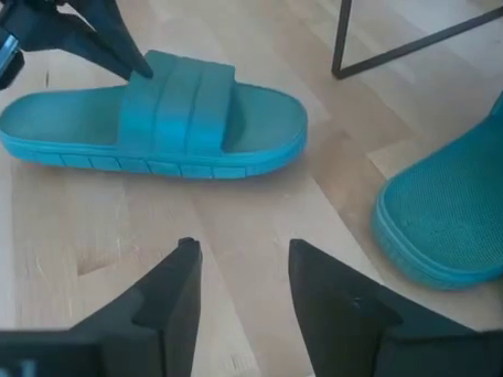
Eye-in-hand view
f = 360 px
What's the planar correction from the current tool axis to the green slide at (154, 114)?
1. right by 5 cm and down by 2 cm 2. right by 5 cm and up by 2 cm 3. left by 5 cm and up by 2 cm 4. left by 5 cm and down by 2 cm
3

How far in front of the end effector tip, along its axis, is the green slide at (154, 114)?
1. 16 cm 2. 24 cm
1

